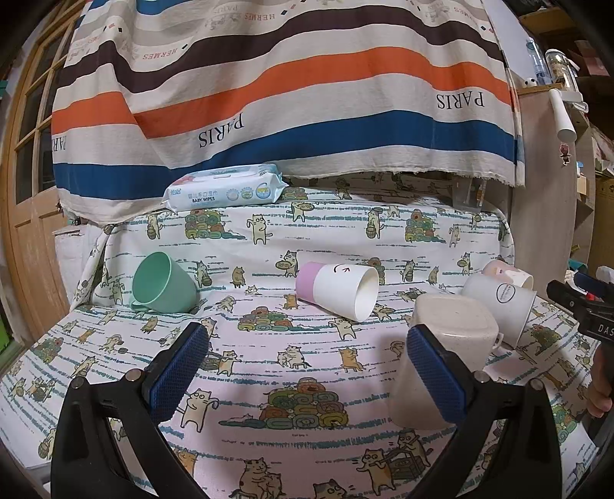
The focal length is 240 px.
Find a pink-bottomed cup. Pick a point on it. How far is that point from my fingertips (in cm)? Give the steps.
Where the fingertips would meet: at (305, 318), depth ≈ 13.1 cm
Pink-bottomed cup: at (346, 290), depth ≈ 29.4 cm
Forward = object depth - fingertip depth = 29.4 - 13.1 = 16.3 cm
Right of the fingertips ≈ 5.1 cm
Down from the fingertips ≈ 0.8 cm
Distance = sqrt(forward^2 + right^2 + down^2) = sqrt(16.3^2 + 5.1^2 + 0.8^2) = 17.1 cm
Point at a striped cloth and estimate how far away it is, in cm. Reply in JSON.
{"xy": [169, 89], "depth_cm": 30.0}
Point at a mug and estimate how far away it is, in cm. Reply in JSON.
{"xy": [173, 290], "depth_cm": 31.0}
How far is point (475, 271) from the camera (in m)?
0.450
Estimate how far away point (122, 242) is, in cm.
34.7
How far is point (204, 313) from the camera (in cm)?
32.4
